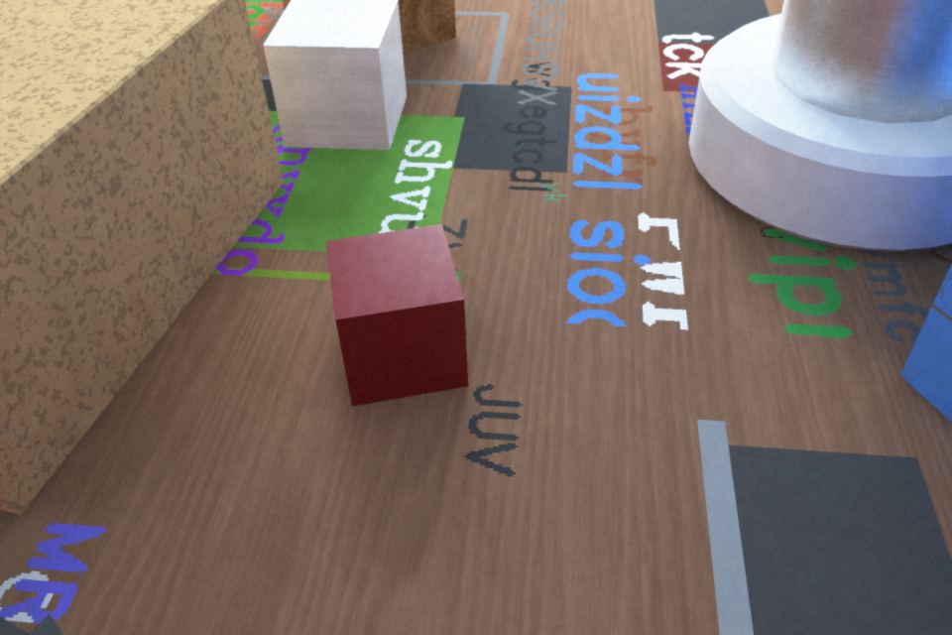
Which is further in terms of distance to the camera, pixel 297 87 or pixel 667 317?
pixel 297 87

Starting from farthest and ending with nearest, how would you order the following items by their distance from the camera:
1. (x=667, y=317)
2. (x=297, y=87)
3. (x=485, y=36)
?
(x=485, y=36), (x=297, y=87), (x=667, y=317)

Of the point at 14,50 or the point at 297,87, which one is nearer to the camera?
the point at 14,50

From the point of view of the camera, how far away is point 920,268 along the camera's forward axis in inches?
10.45

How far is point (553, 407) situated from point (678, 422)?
33 millimetres

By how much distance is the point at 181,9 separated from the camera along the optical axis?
246mm

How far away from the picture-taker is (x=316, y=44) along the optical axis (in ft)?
0.981

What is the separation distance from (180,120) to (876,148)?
20.3cm

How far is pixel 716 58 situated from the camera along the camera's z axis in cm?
29.7

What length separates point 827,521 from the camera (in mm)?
200

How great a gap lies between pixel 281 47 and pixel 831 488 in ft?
0.743

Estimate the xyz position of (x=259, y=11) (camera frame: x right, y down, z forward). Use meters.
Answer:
(-0.107, -0.151, 0.421)

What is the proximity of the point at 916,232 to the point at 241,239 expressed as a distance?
0.216m

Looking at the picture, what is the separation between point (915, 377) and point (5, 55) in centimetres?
25.8

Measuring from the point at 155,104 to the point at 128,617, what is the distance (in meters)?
0.131

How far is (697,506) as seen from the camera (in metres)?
0.204

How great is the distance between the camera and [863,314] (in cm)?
25.1

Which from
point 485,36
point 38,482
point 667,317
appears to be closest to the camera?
point 38,482

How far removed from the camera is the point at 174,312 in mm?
254

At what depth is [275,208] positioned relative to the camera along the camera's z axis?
29.8 centimetres

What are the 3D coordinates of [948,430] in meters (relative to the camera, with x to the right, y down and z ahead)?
(0.121, 0.029, 0.219)

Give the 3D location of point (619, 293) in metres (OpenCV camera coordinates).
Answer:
(0.044, -0.007, 0.261)

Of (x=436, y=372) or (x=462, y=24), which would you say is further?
(x=462, y=24)
